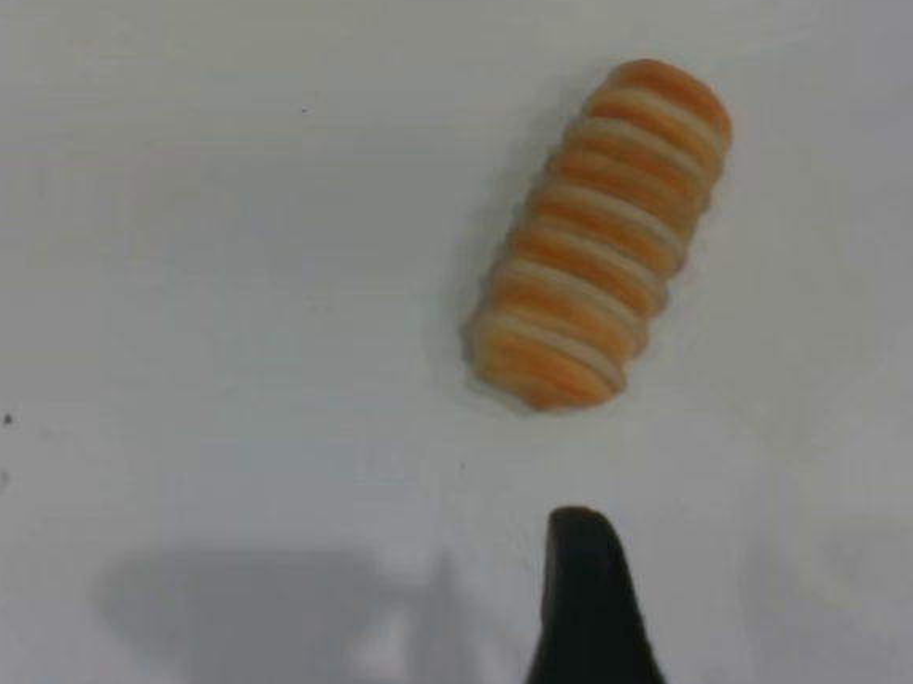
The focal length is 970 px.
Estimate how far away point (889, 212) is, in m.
0.369
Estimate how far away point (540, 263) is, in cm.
31.5
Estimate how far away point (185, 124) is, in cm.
36.6
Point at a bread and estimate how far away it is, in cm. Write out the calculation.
Location: (598, 234)
Opposite edges: (521, 402), (683, 72)
Span in pixels = sqrt((683 - 521)**2 + (402 - 72)**2) = 368 px
Physical span ~ 12.0 cm
Distance from the camera = focal length * physical span / span in pixels = 970 * 12.0 / 368 = 31.6 cm
